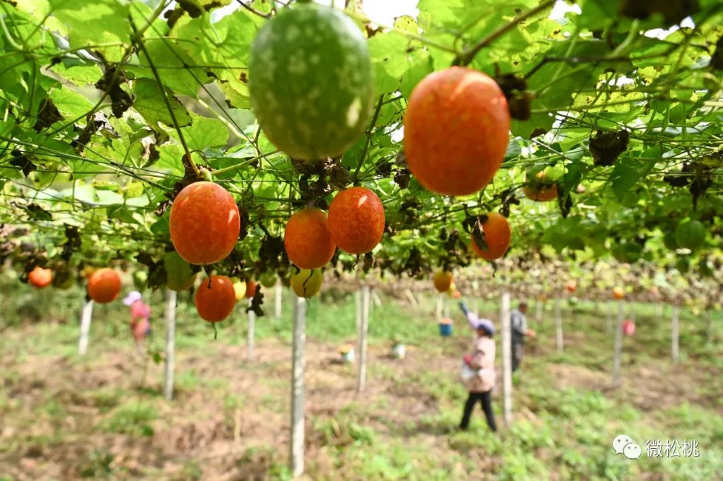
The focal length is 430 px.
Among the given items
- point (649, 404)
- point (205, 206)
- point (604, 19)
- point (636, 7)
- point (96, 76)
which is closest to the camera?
point (636, 7)

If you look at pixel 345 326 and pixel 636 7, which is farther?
pixel 345 326

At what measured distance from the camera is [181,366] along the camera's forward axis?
36.2ft

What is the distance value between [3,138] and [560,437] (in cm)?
861

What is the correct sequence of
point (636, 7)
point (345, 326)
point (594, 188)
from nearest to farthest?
point (636, 7), point (594, 188), point (345, 326)

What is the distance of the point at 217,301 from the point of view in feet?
6.19

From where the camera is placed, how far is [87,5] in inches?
31.3

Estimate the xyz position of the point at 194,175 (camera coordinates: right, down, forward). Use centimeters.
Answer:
(-43, -17, 111)

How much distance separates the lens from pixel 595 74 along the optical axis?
876mm

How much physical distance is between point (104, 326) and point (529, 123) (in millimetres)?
15854

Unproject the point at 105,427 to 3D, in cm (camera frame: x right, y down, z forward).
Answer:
(-423, 309, 716)

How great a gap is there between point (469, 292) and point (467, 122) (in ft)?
34.8

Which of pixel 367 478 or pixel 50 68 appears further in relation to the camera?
pixel 367 478

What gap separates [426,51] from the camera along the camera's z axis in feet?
2.81

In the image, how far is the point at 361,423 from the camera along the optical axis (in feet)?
25.9

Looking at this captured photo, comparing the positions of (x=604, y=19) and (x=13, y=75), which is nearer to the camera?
(x=604, y=19)

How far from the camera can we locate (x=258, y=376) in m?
10.5

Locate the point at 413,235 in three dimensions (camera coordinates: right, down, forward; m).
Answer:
(0.40, -0.04, 3.32)

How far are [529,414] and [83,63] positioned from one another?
9.46 m

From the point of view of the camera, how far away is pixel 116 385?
30.2 feet

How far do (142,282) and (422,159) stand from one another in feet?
12.7

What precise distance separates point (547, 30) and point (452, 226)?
1794mm

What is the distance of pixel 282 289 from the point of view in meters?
18.9
